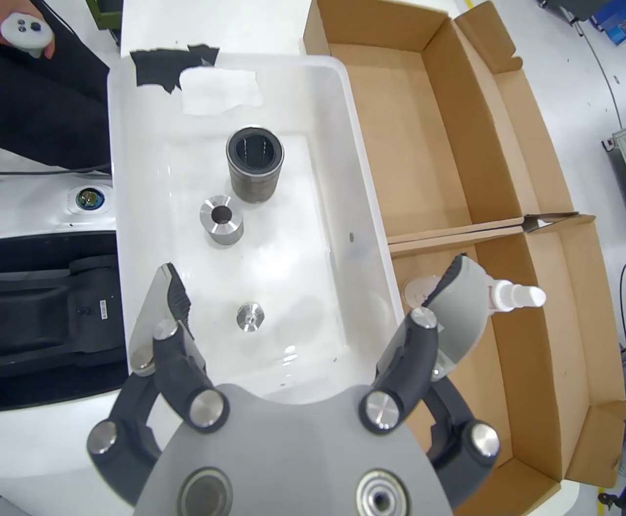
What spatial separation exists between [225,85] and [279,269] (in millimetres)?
187

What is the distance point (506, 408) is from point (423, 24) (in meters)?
0.560

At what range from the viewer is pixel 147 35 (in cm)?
27.4

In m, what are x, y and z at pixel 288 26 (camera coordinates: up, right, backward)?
(0.322, -0.026, -0.322)

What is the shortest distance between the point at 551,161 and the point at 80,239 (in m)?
0.906

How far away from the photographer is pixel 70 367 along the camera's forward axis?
0.478m

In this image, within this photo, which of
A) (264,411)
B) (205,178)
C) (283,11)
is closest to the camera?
(264,411)

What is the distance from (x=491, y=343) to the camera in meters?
0.308

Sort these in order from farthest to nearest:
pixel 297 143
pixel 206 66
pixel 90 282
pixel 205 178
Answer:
pixel 90 282 > pixel 297 143 > pixel 205 178 > pixel 206 66

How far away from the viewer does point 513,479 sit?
0.842 ft

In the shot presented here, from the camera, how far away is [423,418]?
0.886 feet

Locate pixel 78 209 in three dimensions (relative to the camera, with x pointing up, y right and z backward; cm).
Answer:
(7.1, -42.7, -41.4)

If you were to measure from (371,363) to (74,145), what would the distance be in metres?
0.594

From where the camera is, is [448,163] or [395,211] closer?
[395,211]

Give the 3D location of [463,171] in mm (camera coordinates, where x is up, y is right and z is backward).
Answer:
(113, 230, -334)

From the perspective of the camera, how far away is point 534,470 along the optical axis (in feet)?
0.845

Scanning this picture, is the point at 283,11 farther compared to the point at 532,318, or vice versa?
the point at 283,11

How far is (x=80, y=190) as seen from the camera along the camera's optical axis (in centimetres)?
41.8

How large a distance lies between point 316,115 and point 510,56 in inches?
16.90

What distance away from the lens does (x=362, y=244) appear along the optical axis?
21.6 centimetres

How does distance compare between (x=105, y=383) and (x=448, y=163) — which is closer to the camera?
(x=448, y=163)

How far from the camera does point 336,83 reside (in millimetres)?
216

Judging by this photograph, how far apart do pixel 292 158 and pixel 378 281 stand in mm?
185
